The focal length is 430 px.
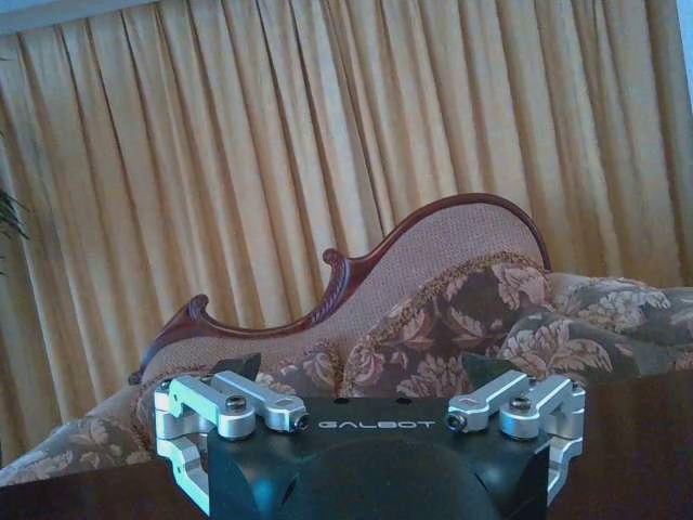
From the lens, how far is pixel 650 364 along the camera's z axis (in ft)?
2.594

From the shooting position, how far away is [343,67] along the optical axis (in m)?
2.096

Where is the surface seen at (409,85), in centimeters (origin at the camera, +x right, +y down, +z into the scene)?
(34.3, -89.7, 212.7)

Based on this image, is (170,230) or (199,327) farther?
(170,230)

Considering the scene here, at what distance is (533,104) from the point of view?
2.088 metres

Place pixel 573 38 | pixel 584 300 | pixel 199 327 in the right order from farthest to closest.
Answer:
pixel 573 38
pixel 199 327
pixel 584 300

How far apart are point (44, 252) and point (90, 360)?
618mm

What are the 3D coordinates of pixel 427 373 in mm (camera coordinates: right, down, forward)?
(264, 340, 1307)

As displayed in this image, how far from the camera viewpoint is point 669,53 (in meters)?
2.020

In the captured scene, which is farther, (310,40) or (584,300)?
(310,40)

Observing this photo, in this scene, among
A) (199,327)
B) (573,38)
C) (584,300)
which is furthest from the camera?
(573,38)

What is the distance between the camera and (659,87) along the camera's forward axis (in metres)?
2.043

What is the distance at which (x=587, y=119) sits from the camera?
204.8cm

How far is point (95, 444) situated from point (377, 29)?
210.7 cm

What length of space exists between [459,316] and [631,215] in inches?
55.93

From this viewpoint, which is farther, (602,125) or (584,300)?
(602,125)

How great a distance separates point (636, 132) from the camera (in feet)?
6.856

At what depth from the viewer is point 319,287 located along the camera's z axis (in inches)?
86.68

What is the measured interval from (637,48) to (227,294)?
236.6cm

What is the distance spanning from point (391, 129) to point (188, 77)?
105.6 centimetres

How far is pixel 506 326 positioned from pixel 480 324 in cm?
7.7

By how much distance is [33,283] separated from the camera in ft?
7.280

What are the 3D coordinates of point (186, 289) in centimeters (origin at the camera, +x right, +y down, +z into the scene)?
(-81.7, 14.1, 223.4)
